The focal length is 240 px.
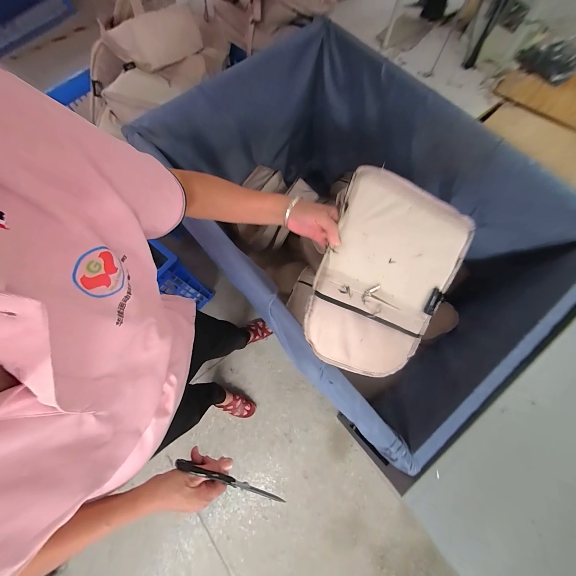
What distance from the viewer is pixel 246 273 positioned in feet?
2.008

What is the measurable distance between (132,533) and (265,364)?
0.890 m

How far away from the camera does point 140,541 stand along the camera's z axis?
3.388ft

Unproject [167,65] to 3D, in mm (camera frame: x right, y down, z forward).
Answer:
(-439, -812, 883)

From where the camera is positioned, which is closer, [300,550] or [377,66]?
[377,66]

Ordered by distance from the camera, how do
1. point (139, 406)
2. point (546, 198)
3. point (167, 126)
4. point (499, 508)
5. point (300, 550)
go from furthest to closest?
point (300, 550)
point (167, 126)
point (546, 198)
point (499, 508)
point (139, 406)

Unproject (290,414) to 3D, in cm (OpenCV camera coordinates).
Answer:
(1.1, 60.3, 115.2)

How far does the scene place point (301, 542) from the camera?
1.023 meters

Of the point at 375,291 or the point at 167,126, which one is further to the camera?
the point at 167,126

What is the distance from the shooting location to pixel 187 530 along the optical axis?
3.330 ft

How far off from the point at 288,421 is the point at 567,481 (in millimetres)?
900

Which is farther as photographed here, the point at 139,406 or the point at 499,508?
the point at 499,508

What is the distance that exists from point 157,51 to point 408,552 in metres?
2.150

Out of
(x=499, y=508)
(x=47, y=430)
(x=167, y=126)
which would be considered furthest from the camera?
(x=167, y=126)

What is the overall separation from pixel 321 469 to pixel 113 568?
954 mm

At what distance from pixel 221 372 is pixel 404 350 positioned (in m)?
0.956

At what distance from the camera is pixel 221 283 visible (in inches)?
53.12

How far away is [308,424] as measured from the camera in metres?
1.132

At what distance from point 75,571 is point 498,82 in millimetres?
2440

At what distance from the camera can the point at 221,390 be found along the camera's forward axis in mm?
1116

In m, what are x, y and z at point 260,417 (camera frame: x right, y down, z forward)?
(-0.133, 0.617, 1.153)

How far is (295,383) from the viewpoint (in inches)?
46.87

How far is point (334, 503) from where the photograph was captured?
1035mm
